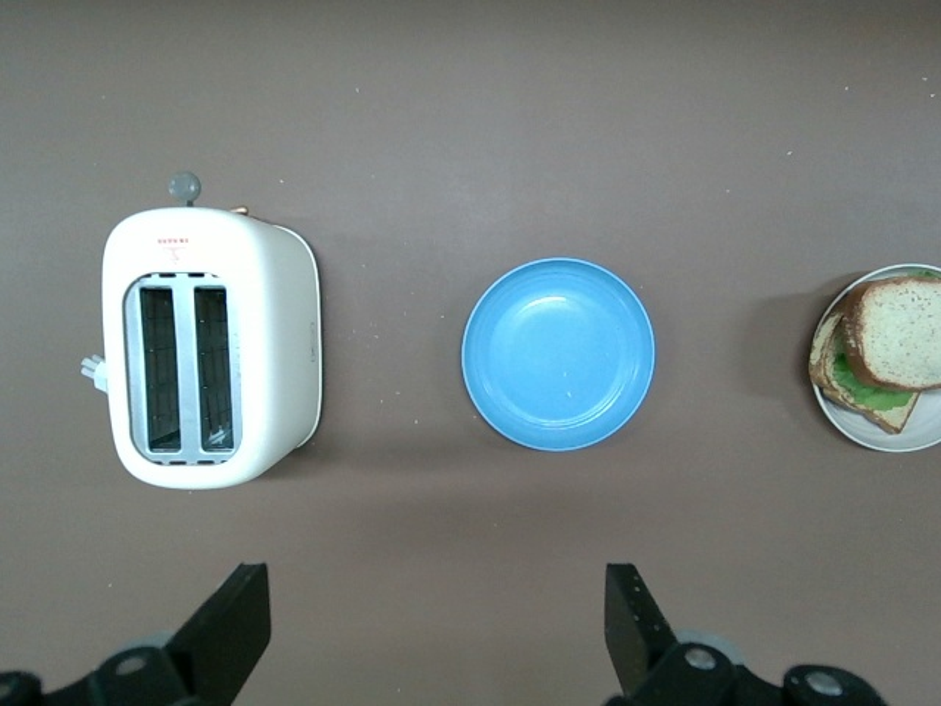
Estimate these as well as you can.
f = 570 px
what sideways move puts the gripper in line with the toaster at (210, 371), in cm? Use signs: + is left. 20.9
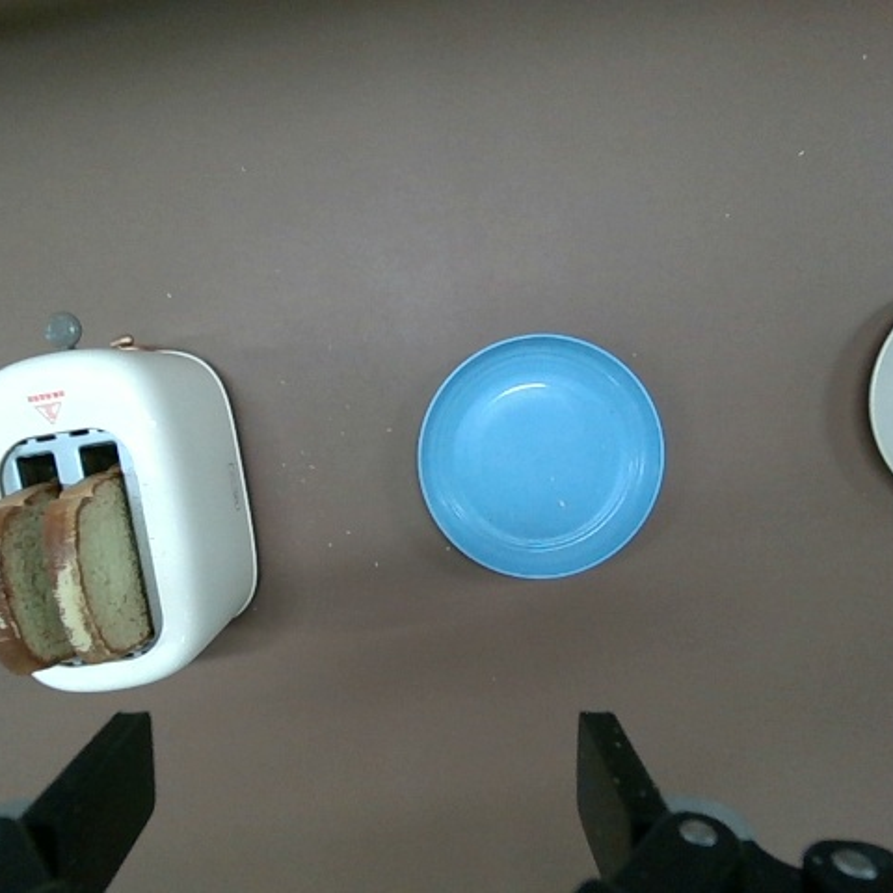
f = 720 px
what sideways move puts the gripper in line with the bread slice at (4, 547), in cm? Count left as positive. 21.8
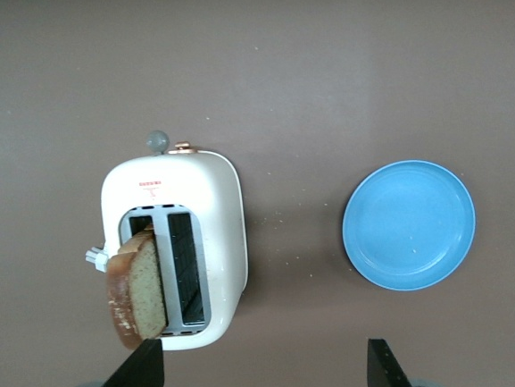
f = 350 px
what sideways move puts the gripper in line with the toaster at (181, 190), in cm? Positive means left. 10.1
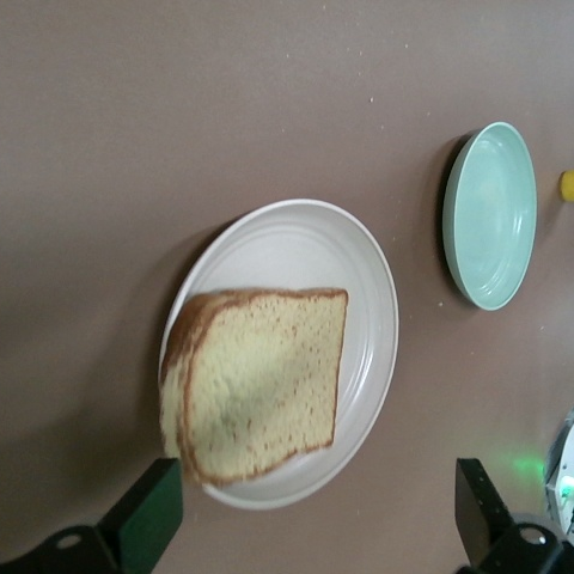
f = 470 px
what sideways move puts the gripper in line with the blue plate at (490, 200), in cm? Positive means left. -17.2
